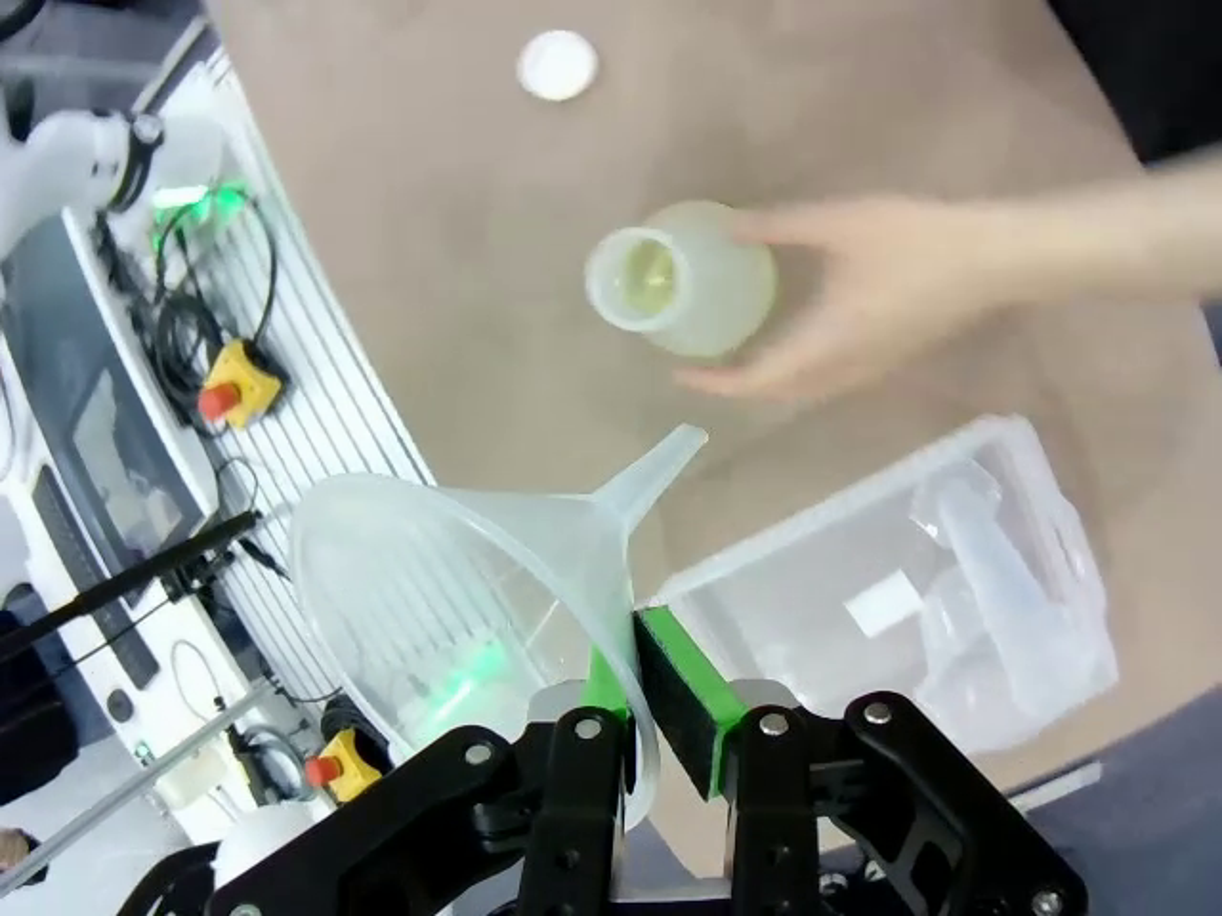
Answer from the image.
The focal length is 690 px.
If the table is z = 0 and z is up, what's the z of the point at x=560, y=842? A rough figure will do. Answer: It's 42 cm up.
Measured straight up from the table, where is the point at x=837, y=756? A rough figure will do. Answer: Its height is 39 cm.
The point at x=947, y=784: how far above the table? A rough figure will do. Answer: Its height is 40 cm.
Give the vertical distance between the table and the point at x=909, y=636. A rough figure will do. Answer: It's 0 cm up.
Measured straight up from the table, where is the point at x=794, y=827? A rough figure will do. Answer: Its height is 41 cm.
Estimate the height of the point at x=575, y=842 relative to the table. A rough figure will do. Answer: Its height is 42 cm.
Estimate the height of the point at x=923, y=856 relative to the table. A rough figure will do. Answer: Its height is 40 cm.
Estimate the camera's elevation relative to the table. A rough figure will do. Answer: The camera is at 48 cm.
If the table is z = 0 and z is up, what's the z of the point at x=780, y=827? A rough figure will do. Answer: It's 41 cm up.
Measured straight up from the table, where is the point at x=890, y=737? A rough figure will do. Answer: Its height is 39 cm.
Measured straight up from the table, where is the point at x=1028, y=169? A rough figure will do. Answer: It's 0 cm up.
